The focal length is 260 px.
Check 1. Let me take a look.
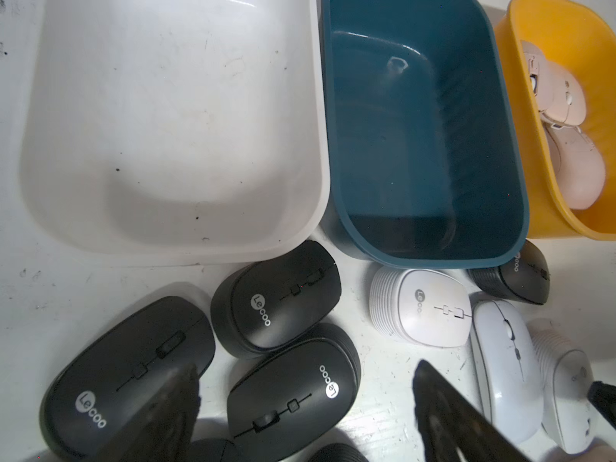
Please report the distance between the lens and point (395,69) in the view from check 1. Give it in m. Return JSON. {"result_m": 0.277}
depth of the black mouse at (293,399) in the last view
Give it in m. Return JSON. {"result_m": 0.168}
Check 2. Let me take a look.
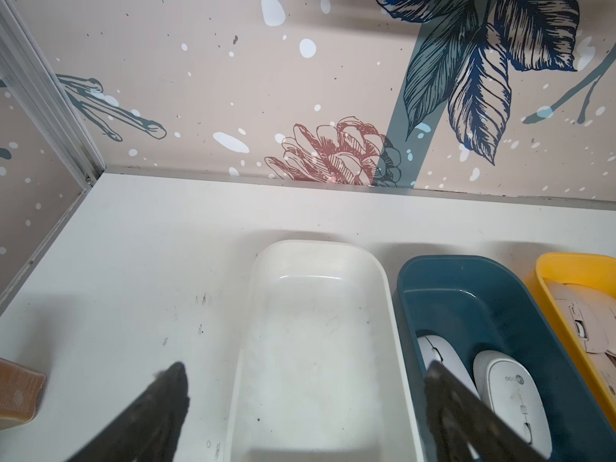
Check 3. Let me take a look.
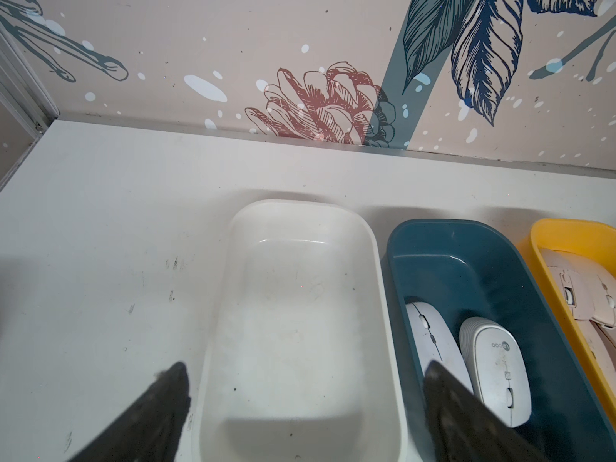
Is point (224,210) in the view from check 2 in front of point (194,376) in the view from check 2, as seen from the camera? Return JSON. {"result": false}
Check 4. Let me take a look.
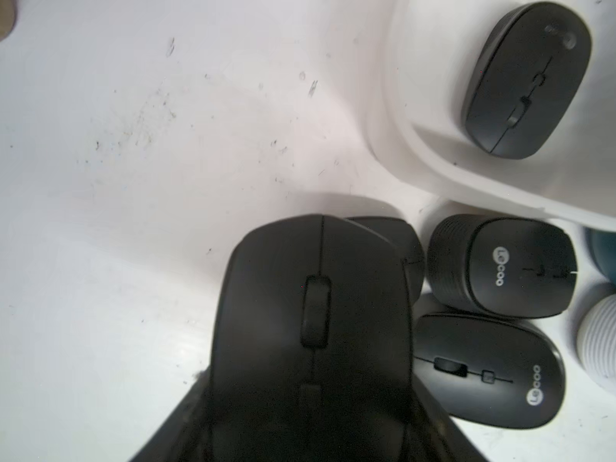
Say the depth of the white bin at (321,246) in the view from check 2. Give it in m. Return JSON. {"result_m": 0.340}
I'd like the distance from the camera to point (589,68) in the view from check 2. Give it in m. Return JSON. {"result_m": 0.389}
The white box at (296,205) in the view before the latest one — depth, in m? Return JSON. {"result_m": 0.303}
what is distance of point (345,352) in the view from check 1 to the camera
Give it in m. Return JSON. {"result_m": 0.184}
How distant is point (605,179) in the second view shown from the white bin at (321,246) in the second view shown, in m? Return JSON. {"result_m": 0.632}
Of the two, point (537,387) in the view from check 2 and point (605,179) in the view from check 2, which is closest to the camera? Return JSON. {"result": "point (537,387) in the view from check 2"}
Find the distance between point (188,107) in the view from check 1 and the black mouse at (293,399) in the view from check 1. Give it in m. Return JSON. {"result_m": 0.220}
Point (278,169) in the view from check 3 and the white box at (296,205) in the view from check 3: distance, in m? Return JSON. {"result_m": 0.127}
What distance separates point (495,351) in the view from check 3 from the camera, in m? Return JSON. {"result_m": 0.280}
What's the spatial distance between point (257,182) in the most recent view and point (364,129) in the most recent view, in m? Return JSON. {"result_m": 0.080}
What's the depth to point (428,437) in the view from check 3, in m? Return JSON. {"result_m": 0.216}
